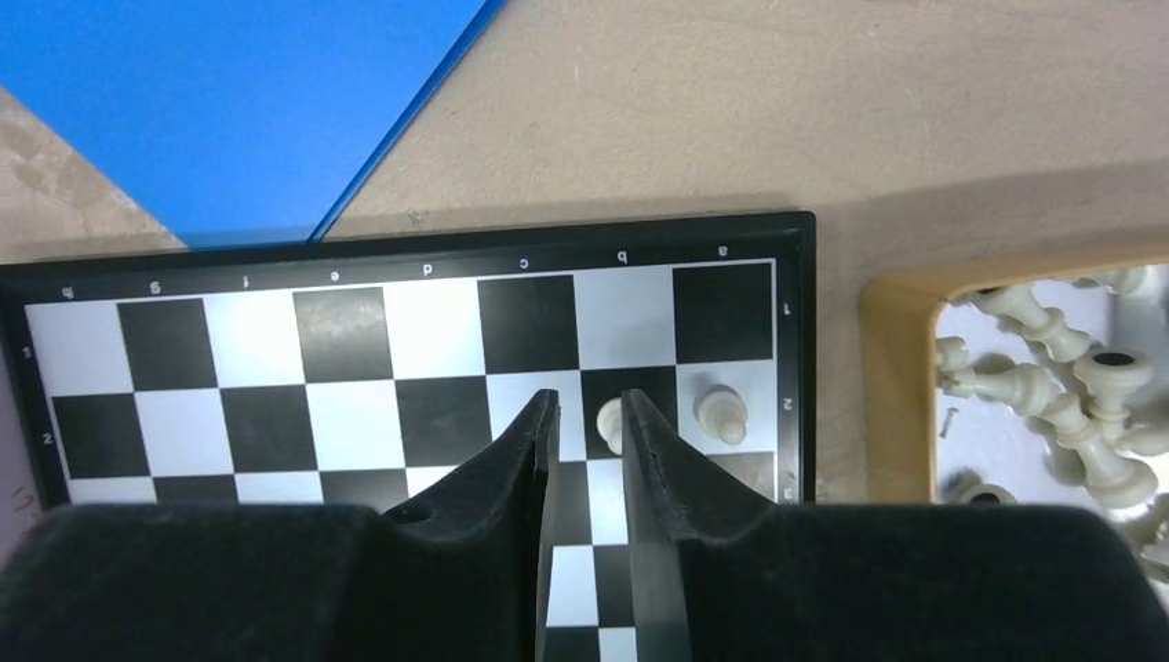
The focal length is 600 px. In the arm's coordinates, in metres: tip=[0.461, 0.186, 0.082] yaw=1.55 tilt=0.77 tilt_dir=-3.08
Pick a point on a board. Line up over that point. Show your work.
Board: pixel (273, 375)
Where the gripper would land: (602, 368)
Error right in the image: about -0.113 m
Error up in the image: about -0.003 m
Image right, in the arm's axes = (cos(yaw), sin(yaw)) = (cos(1.55), sin(1.55)) = (0.021, 1.000)
Image up, in the arm's axes = (-sin(yaw), cos(yaw)) = (-1.000, 0.021)
Move = error right * image right + error up * image up = -0.113 * (0.021, 1.000) + (-0.003) * (-1.000, 0.021) = (0.001, -0.113) m
New position = tip + move = (0.461, 0.186) + (0.001, -0.113) = (0.462, 0.073) m
Distance to move = sqrt(0.001^2 + (-0.113)^2) = 0.113 m
Lined up already (within 0.02 m)? 0.113 >= 0.02, so no
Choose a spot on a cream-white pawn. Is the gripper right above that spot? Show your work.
Cream-white pawn: pixel (1118, 476)
Where the gripper would land: (602, 368)
Error right in the image: about 0.170 m
Error up in the image: about -0.034 m
Image right, in the arm's axes = (cos(yaw), sin(yaw)) = (cos(1.55), sin(1.55)) = (0.021, 1.000)
Image up, in the arm's axes = (-sin(yaw), cos(yaw)) = (-1.000, 0.021)
Move = error right * image right + error up * image up = 0.170 * (0.021, 1.000) + (-0.034) * (-1.000, 0.021) = (0.038, 0.169) m
New position = tip + move = (0.461, 0.186) + (0.038, 0.169) = (0.499, 0.355) m
Distance to move = sqrt(0.038^2 + 0.169^2) = 0.173 m
Lined up (within 0.02 m)? 0.173 >= 0.02, so no
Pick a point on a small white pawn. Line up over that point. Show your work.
Small white pawn: pixel (1060, 344)
Where the gripper would land: (602, 368)
Error right in the image: about 0.148 m
Error up in the image: about 0.009 m
Image right, in the arm's axes = (cos(yaw), sin(yaw)) = (cos(1.55), sin(1.55)) = (0.021, 1.000)
Image up, in the arm's axes = (-sin(yaw), cos(yaw)) = (-1.000, 0.021)
Move = error right * image right + error up * image up = 0.148 * (0.021, 1.000) + 0.009 * (-1.000, 0.021) = (-0.006, 0.148) m
New position = tip + move = (0.461, 0.186) + (-0.006, 0.148) = (0.455, 0.334) m
Distance to move = sqrt((-0.006)^2 + 0.148^2) = 0.148 m
Lined up already (within 0.02 m)? 0.148 >= 0.02, so no
